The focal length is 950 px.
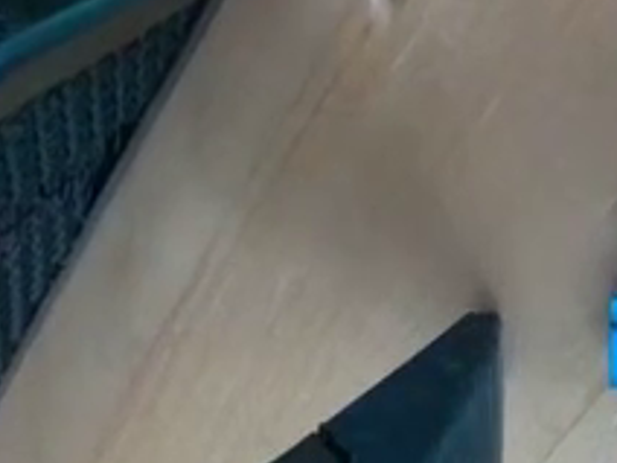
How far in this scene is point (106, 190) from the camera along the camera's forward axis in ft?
0.368

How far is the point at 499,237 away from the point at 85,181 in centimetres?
4.3

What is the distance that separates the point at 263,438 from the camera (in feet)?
0.403

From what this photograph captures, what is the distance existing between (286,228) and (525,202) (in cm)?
2.7

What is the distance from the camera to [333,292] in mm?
111

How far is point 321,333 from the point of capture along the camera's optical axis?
0.373 feet

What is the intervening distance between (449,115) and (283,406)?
0.143ft

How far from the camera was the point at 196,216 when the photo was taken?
11.1cm

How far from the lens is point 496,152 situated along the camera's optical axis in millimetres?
98

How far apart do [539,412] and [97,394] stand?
0.180ft

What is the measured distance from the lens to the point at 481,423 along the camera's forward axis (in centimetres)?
8.8

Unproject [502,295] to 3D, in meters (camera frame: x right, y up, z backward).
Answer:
(0.022, -0.007, -0.105)

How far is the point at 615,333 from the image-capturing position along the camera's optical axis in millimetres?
102

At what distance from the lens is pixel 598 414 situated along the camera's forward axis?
0.356 ft

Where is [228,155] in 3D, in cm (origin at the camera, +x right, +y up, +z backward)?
(-0.8, 0.8, -10.7)

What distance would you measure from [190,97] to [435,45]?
0.027 meters

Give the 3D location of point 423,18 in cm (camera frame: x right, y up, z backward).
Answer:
(1.2, 2.1, -9.4)
